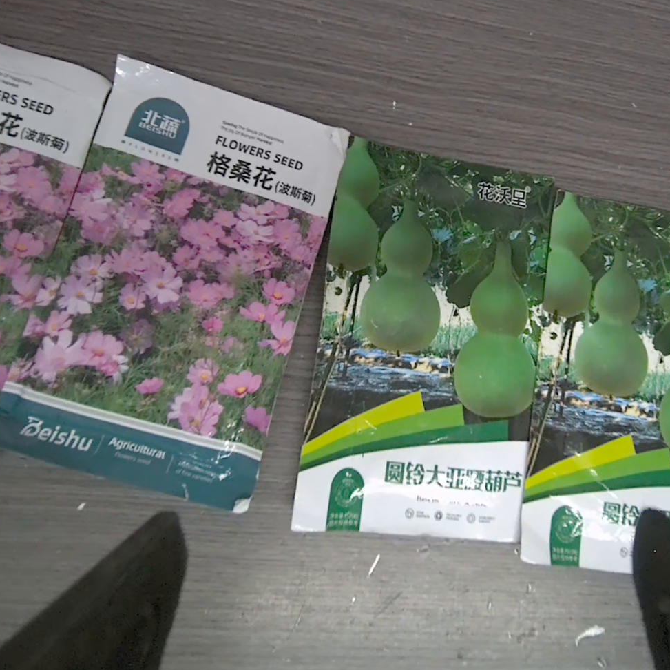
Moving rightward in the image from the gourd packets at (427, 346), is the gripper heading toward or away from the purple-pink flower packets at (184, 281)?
Away from.
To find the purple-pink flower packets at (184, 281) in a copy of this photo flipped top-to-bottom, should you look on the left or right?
Left.
